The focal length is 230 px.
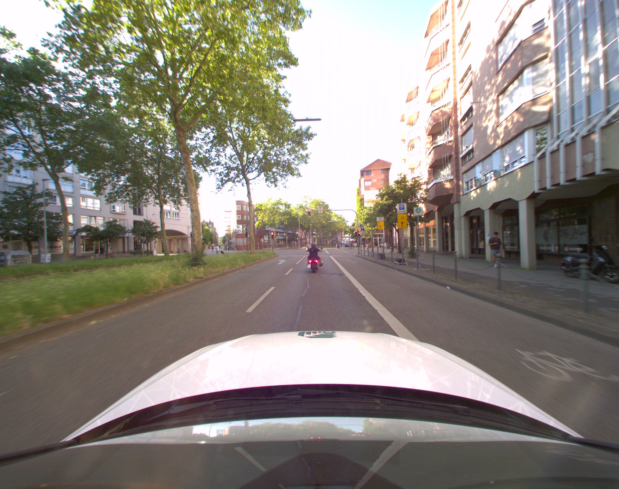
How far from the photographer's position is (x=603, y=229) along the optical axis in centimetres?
942

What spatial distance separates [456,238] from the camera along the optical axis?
1786 cm

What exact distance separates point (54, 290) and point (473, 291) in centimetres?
1086

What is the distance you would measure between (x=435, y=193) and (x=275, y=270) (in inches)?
577

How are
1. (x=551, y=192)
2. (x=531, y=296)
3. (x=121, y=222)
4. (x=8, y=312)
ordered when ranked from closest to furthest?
(x=8, y=312)
(x=531, y=296)
(x=551, y=192)
(x=121, y=222)

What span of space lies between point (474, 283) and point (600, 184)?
730 centimetres

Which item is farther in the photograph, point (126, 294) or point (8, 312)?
point (126, 294)

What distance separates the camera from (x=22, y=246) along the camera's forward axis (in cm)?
2974

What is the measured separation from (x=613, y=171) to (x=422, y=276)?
248 inches

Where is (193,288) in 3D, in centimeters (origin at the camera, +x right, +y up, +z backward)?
(-434, -160, -835)

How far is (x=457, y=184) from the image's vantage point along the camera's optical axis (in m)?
17.3

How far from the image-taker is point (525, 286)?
6.85 m

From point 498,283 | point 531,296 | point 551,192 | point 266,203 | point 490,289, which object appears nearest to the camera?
point 531,296

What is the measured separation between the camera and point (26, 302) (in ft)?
14.4

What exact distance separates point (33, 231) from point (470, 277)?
3906 centimetres

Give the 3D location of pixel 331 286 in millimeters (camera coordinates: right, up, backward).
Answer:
(646, -1521, -8269)

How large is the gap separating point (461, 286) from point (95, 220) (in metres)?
48.2

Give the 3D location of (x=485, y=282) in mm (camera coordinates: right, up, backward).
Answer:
(5641, -1289, -7607)

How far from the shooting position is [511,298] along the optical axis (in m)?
5.70

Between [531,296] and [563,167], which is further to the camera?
[563,167]

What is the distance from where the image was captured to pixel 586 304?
4877 millimetres

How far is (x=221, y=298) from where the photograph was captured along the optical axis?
6584 millimetres

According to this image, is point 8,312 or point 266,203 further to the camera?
point 266,203
